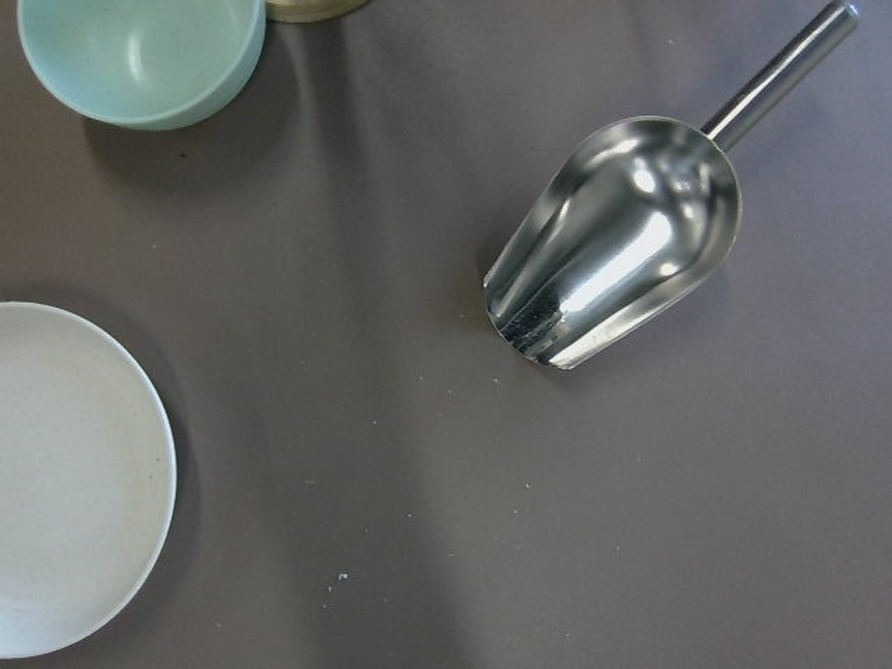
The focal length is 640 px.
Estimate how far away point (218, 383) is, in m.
0.387
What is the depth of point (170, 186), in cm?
39.6
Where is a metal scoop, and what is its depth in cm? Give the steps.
Pixel: (619, 252)
Opposite edges: (614, 122), (739, 222)
Apparent size = sqrt((739 - 614)^2 + (222 - 122)^2) = 160 px
Real size ≈ 8.3 cm
Depth = focal length * real size / apparent size = 640 * 8.3 / 160 = 33.2 cm
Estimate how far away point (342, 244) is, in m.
0.387
